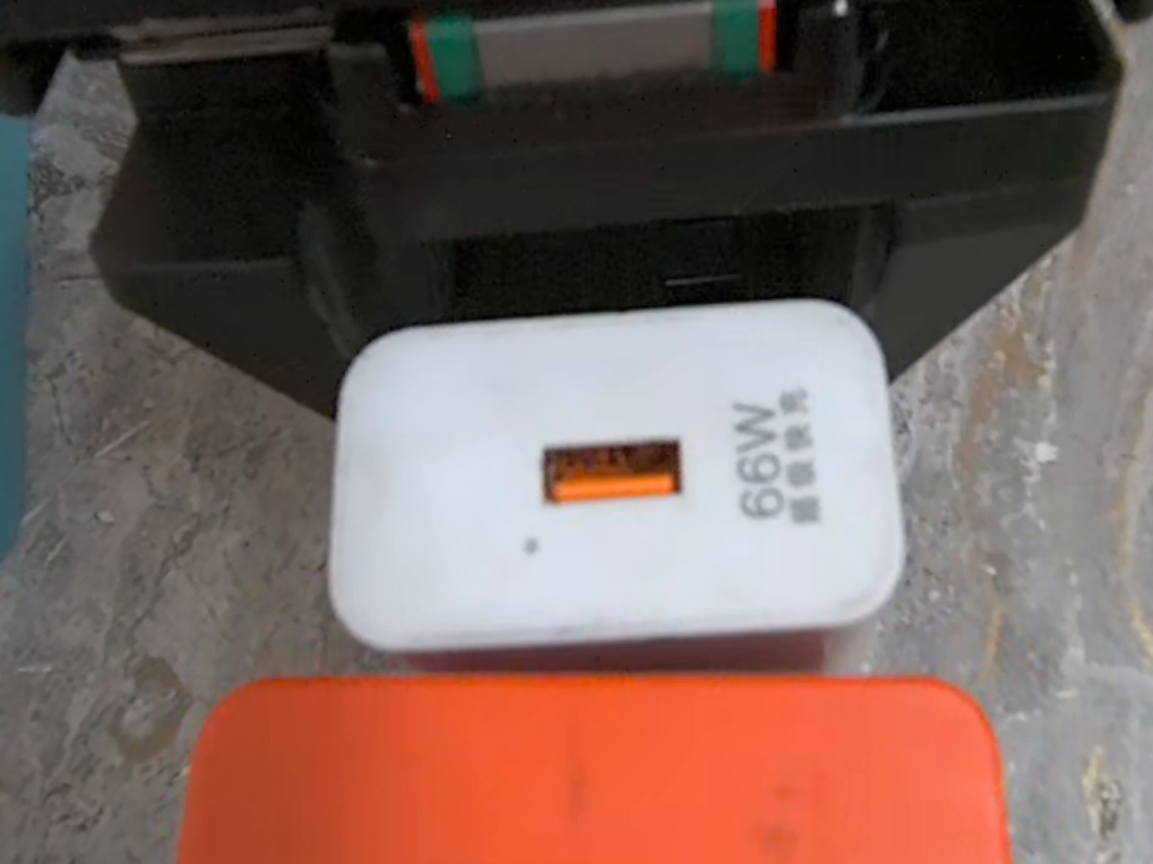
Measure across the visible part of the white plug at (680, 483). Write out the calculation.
True span ≈ 4.6 cm
Edge pixels: (335, 483), (897, 483)
Span in the image = 897 − 335 = 562 px
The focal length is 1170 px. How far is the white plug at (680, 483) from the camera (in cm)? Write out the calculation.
Depth = focal length × true span ÷ span in the image = 1170 × 4.6 ÷ 562 = 9.6 cm
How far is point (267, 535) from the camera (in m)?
0.19
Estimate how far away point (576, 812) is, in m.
0.08
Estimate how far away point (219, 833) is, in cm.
8.2
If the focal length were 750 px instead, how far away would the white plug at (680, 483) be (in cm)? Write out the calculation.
Depth = focal length × true span ÷ span in the image = 750 × 4.6 ÷ 562 = 6.1 cm
